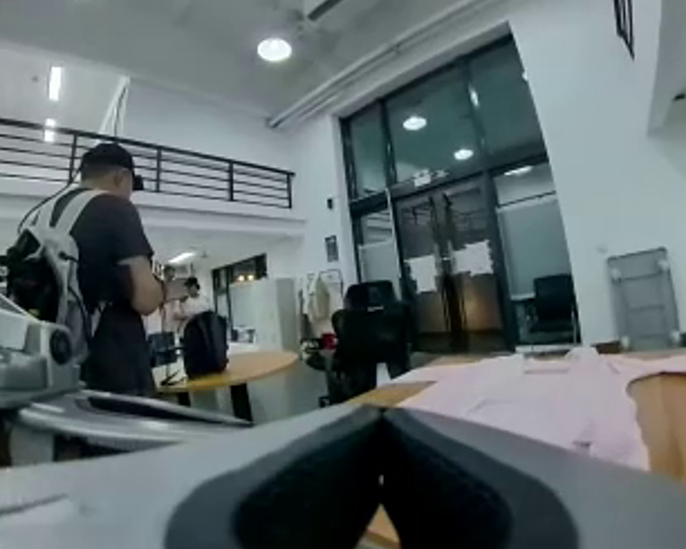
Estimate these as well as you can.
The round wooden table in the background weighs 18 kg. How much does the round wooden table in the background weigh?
The round wooden table weighs 18 kg.

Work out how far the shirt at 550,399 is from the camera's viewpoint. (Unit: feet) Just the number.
2.4

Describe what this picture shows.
A gripper's dark jaws point toward a pale pink garment on a wooden table, while a person in a black cap and a backpack-like harness stands at the left of a tall white room with glass doors.

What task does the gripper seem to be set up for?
It seems to be getting ready to handle or fold a garment laid out on a table.

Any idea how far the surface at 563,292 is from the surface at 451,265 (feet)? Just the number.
5.4

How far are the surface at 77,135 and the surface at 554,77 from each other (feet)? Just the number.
21.0

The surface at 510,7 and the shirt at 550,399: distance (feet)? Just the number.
16.7

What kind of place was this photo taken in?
It was taken indoors in a high-ceilinged, white-walled workspace with a railed upper level.

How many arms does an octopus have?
An octopus has eight arms.

